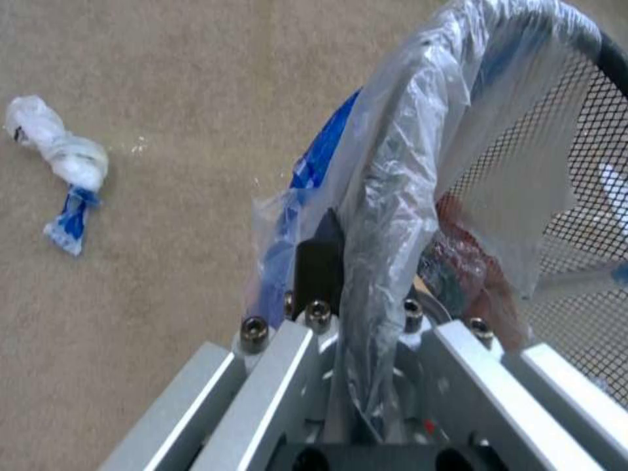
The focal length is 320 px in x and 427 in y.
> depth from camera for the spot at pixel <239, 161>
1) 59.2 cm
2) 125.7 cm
1) 59.2 cm
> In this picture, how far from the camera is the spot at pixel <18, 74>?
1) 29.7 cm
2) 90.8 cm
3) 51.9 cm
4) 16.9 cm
3) 51.9 cm
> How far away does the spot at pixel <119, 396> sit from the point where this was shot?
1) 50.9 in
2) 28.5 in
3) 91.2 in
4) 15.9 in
4) 15.9 in
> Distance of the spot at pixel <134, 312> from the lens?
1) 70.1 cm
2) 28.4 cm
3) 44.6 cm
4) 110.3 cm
3) 44.6 cm
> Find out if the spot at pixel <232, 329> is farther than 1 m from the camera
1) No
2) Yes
1) No
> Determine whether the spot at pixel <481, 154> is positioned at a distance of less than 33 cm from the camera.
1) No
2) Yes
2) Yes
